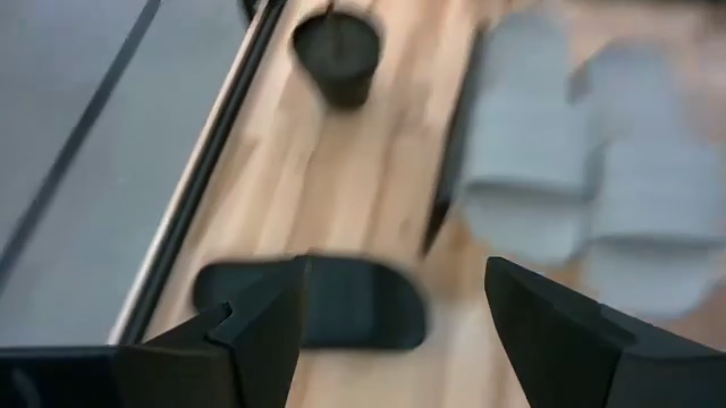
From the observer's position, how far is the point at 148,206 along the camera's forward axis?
1482 millimetres

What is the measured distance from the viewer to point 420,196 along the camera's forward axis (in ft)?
1.64

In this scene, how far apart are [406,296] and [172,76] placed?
1.75 meters

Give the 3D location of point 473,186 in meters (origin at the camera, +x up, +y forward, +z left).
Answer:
(0.017, 0.297, -0.087)

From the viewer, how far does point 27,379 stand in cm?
3.5

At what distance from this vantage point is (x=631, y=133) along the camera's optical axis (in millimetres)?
309

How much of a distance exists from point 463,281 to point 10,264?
1.79m

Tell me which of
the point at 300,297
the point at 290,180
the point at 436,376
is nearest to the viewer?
the point at 300,297

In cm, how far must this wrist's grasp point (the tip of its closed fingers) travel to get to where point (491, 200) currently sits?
20.6

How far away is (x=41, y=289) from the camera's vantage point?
138.4 cm

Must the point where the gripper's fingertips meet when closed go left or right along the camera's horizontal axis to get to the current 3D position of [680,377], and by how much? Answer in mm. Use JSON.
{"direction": "right", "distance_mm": 31}

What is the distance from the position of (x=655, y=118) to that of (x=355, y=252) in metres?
0.34

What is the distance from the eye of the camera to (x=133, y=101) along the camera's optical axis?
166.6cm

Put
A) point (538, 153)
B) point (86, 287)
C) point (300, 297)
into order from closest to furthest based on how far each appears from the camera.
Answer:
point (300, 297), point (538, 153), point (86, 287)

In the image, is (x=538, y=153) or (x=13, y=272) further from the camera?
(x=13, y=272)

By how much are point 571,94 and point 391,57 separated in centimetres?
32.7

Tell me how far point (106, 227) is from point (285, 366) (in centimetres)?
171.8

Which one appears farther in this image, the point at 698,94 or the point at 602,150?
the point at 698,94

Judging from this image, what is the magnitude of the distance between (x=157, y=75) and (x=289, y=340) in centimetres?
199.6

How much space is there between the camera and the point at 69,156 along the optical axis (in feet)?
5.18

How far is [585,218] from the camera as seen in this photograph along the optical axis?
0.932 feet

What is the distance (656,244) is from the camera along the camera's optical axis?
27.0 centimetres

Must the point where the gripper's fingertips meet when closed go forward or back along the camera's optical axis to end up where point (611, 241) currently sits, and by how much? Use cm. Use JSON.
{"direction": "forward", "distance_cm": 16.5}

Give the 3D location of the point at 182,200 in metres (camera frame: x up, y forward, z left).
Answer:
(0.010, 0.498, 0.251)

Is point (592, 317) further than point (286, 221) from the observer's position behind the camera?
No

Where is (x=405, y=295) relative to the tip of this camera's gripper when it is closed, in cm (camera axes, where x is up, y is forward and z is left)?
(-8.0, 30.6, -3.4)

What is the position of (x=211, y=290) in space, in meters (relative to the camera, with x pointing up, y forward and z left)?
(-0.097, 0.429, 0.181)
